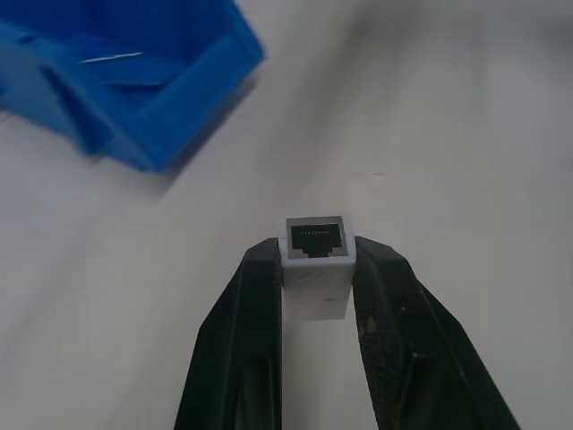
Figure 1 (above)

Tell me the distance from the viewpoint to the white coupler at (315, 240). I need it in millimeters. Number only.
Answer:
90
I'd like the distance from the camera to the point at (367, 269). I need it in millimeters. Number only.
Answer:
79
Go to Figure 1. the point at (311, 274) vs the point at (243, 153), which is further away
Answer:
point at (243, 153)
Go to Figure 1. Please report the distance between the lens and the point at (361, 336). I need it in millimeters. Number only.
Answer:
84
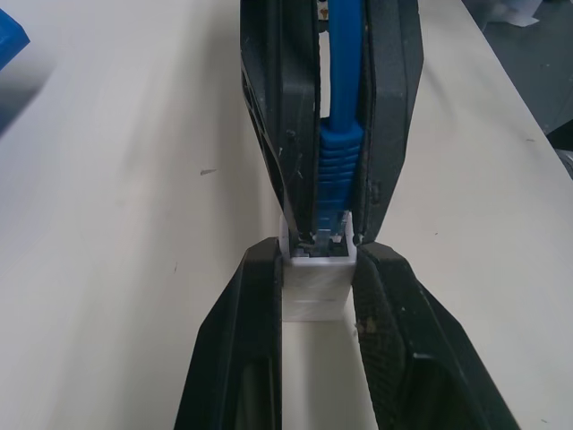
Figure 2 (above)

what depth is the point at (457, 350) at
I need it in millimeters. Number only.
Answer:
61
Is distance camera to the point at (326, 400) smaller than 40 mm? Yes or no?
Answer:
no
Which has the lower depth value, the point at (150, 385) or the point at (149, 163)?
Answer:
point at (150, 385)
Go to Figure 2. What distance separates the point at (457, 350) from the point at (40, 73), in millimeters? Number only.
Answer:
214
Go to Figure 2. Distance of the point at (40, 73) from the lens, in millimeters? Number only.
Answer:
175
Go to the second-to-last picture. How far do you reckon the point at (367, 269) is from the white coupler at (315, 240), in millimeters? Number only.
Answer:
16
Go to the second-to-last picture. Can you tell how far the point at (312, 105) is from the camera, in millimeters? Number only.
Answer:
250
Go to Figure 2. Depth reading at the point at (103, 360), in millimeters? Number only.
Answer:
106
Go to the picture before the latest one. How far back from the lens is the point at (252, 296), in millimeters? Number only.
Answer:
70
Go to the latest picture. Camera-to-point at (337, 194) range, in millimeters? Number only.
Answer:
80
